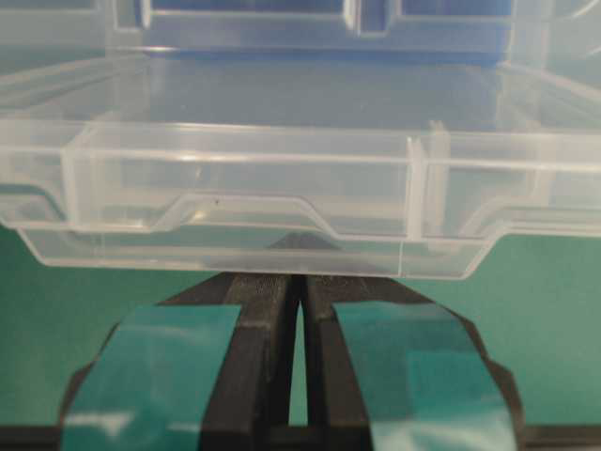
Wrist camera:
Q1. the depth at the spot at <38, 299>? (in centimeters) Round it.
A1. About 32 cm from the camera.

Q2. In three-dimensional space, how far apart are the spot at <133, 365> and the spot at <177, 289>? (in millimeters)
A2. Best guess: 240 mm.

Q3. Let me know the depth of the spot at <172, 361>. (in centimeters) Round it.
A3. 8 cm, roughly.

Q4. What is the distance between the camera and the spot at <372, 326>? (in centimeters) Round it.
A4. About 9 cm from the camera.

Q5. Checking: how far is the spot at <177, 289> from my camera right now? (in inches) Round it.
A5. It's roughly 12 in from the lens.

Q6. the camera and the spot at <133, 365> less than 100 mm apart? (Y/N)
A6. Y.

